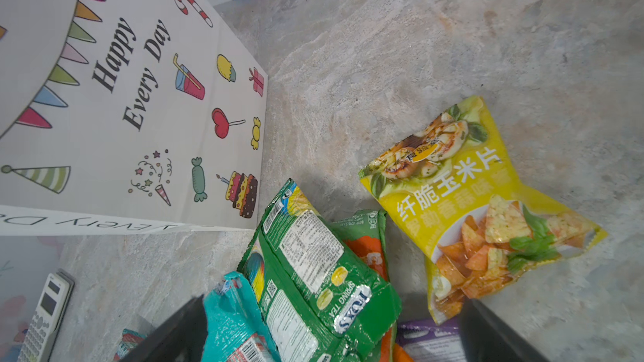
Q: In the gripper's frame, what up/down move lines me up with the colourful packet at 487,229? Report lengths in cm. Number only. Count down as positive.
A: +3.4
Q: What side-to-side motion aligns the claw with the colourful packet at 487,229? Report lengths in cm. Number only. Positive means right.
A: +11.0
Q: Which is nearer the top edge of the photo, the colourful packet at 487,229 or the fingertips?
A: the colourful packet at 487,229
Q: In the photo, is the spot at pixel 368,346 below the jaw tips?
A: yes
